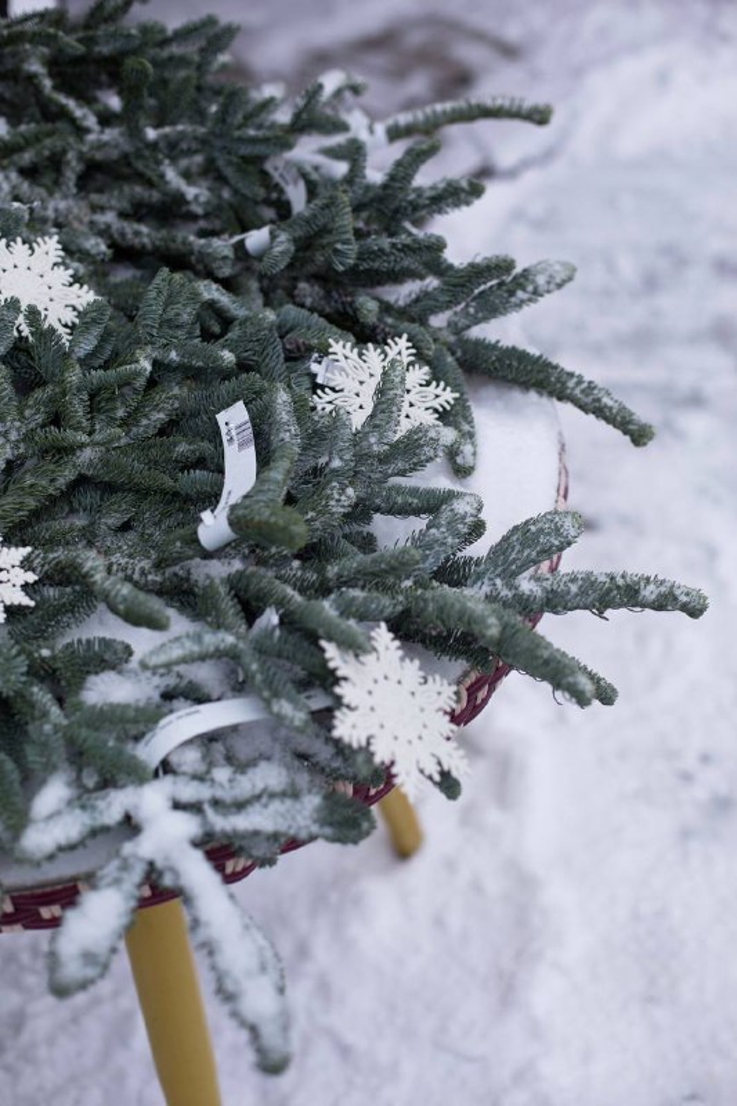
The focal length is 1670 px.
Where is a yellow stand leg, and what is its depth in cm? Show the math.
Location: (401, 823)
Opposite edges: (392, 791), (411, 855)
Span in the image = √((411 - 392)² + (855 - 791)²) = 67 px
Actual span ≈ 6.9 cm
Distance from the camera = focal length × actual span / span in the image = 1670 × 6.9 / 67 = 172.0 cm
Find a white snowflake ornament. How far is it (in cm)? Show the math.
Location: (396, 711)
Opposite edges: (331, 642), (456, 776)
Span in the image = √((456 - 331)² + (776 - 642)²) = 183 px
Actual span ≈ 11.0 cm
Distance from the camera = focal length × actual span / span in the image = 1670 × 11.0 / 183 = 100.4 cm
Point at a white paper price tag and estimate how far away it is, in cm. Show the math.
Location: (210, 722)
Opposite edges: (138, 744), (324, 691)
Span in the image = √((324 - 138)² + (744 - 691)²) = 193 px
Actual span ≈ 11.4 cm
Distance from the camera = focal length × actual span / span in the image = 1670 × 11.4 / 193 = 98.6 cm
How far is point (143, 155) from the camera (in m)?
1.44
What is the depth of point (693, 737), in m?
1.91
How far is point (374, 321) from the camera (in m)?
1.30
